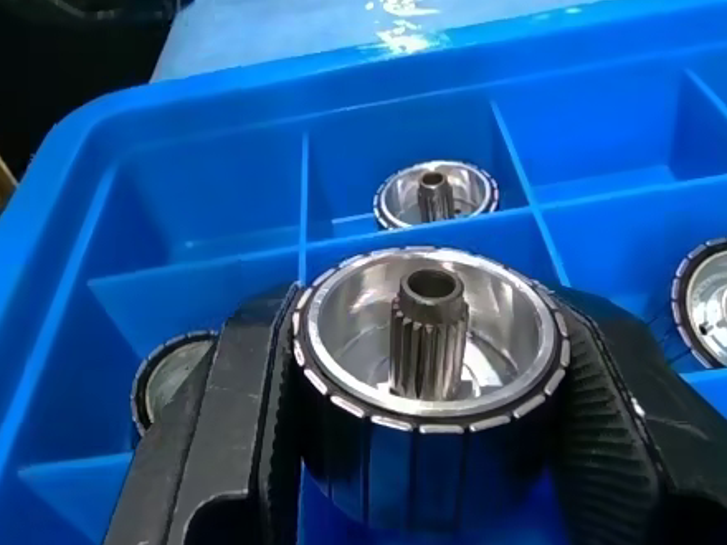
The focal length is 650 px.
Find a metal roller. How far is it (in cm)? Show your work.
Position in the image: (428, 377)
Opposite edges: (431, 248), (431, 529)
Apparent size = 529 - 248 = 281 px
Real size ≈ 3.6 cm
Distance from the camera = focal length * real size / apparent size = 650 * 3.6 / 281 = 8.3 cm
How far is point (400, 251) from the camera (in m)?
0.090
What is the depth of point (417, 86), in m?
0.164
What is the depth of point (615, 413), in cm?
6.6
